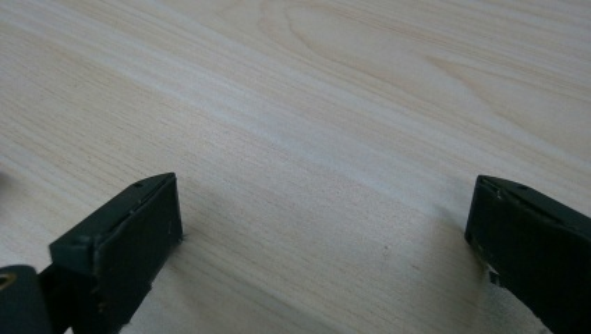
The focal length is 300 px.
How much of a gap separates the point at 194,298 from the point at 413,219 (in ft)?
0.248

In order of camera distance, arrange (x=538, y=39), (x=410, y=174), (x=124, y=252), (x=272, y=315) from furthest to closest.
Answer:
(x=538, y=39) > (x=410, y=174) > (x=272, y=315) > (x=124, y=252)

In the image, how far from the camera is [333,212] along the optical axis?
104 millimetres

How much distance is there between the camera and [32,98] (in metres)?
0.126

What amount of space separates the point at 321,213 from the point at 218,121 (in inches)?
2.16

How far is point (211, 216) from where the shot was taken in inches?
4.08

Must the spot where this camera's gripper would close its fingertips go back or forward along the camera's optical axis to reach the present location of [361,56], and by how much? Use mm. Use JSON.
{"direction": "forward", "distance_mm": 24}

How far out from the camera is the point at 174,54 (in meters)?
0.137

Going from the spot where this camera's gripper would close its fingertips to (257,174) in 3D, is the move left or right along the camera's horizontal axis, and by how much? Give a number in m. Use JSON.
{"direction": "left", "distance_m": 0.023}

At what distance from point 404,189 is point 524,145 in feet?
0.174

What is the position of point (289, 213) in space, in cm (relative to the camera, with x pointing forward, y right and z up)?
(10.4, -0.2, -1.6)

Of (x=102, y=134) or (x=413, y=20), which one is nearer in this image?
(x=102, y=134)

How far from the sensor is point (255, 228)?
10.2 cm

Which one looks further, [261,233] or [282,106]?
[282,106]

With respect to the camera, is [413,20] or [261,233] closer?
[261,233]

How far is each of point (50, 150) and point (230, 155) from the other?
6.9cm

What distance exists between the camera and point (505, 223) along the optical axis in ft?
0.246

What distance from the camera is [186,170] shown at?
0.365 feet

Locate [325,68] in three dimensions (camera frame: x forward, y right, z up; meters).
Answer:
(0.133, 0.014, 0.044)

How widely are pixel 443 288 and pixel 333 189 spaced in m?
0.046

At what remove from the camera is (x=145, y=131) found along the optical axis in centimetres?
11.9

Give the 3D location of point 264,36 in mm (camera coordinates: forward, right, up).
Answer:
(142, -14, 62)

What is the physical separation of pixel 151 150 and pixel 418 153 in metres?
0.102

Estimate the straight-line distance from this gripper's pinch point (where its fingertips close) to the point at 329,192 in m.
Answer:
0.006

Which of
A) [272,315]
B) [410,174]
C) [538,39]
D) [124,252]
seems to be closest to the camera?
[124,252]

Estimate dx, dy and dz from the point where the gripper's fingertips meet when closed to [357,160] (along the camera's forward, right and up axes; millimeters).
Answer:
(1, 15, 11)

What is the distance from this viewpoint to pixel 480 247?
0.278 ft
